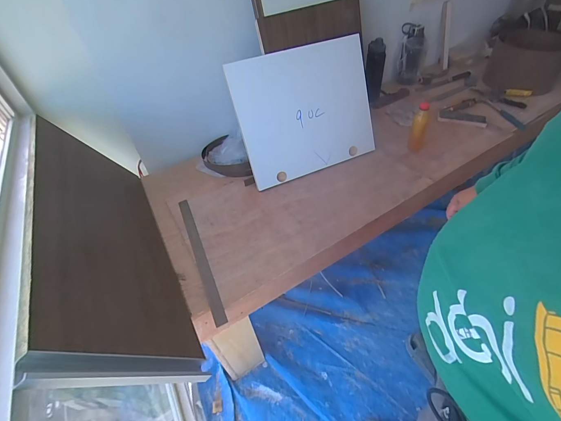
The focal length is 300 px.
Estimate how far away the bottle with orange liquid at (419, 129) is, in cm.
104.1
